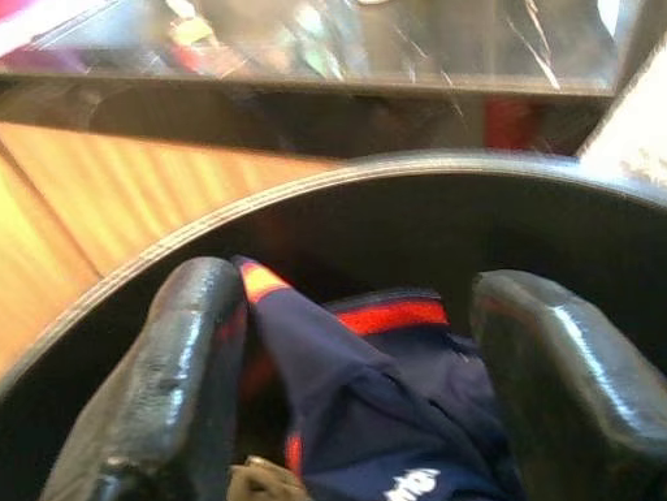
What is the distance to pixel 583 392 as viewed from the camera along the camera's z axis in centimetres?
6.5

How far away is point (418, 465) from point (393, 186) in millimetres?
115

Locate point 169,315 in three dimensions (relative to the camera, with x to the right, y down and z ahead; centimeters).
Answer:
(-2.2, 0.9, 7.3)

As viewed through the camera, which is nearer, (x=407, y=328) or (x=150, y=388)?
(x=150, y=388)

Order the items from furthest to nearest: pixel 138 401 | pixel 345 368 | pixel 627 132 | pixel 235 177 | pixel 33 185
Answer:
pixel 33 185 → pixel 235 177 → pixel 627 132 → pixel 345 368 → pixel 138 401

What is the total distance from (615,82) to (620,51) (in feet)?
0.138

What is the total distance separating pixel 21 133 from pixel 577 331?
1.020 metres

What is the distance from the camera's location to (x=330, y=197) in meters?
0.248

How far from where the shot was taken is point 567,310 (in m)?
0.076

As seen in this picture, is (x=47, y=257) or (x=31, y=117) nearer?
(x=31, y=117)

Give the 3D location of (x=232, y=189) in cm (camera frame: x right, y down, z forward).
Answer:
(-14.2, -8.7, 75.1)

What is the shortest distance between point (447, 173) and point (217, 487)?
0.588ft

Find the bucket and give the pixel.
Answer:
(436, 206)

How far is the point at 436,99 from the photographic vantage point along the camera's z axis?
1.406ft

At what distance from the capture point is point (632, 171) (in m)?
0.241

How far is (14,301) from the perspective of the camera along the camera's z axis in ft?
3.746

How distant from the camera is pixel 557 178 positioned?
20.0 cm

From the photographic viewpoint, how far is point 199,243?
248 millimetres
